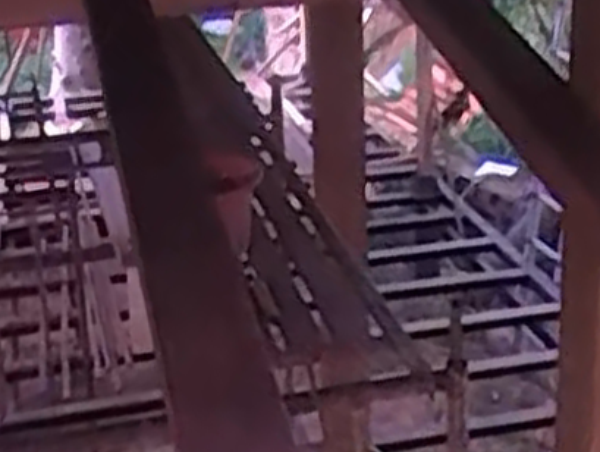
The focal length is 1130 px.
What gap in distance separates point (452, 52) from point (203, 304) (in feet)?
1.600

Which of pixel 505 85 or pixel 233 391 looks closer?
pixel 233 391

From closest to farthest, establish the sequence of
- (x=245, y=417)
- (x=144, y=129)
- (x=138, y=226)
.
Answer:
(x=245, y=417), (x=138, y=226), (x=144, y=129)

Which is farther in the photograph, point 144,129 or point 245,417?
point 144,129

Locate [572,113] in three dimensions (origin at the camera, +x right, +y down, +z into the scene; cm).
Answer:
(25.9, -10.7, 106.7)

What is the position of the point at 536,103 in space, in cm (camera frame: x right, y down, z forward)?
(22.6, -11.7, 107.6)

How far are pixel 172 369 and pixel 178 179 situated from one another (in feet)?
0.835

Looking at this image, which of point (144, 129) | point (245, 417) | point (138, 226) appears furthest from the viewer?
point (144, 129)

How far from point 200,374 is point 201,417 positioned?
45mm

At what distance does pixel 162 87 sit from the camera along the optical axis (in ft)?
3.532

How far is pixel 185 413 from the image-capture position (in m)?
0.752

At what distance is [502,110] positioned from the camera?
111.7 cm

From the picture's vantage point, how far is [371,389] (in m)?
2.396

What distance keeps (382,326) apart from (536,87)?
1748 millimetres

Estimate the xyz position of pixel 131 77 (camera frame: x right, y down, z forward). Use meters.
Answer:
(-0.160, -0.141, 1.060)

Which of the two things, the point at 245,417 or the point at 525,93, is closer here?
the point at 245,417

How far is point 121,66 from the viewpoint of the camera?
42.02 inches

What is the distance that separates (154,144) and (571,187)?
376 mm

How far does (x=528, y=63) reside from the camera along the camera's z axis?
113.1 cm

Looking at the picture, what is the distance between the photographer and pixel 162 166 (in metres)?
1.003

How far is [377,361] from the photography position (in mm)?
2751

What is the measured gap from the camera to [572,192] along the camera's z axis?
1009 millimetres

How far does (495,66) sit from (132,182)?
1.323 feet
